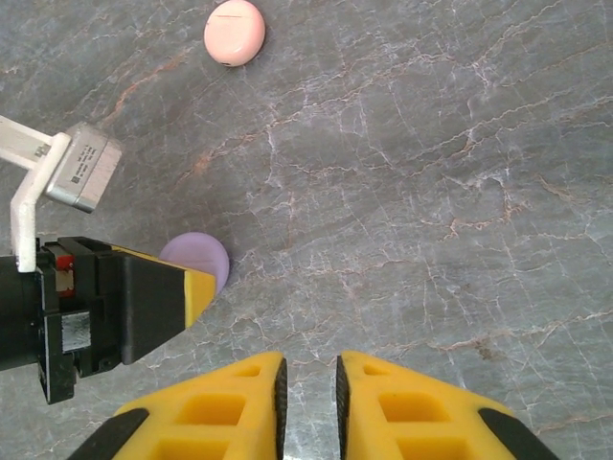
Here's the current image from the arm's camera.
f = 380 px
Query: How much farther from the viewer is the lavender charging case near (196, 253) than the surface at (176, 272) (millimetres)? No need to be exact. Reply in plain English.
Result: Roughly 42 millimeters farther from the camera.
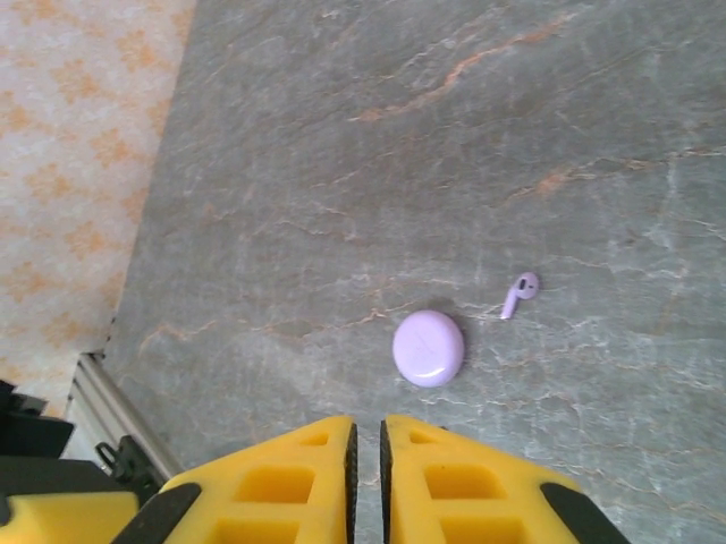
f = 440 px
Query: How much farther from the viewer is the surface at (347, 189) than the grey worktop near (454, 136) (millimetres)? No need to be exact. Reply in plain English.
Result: Roughly 59 millimeters farther from the camera.
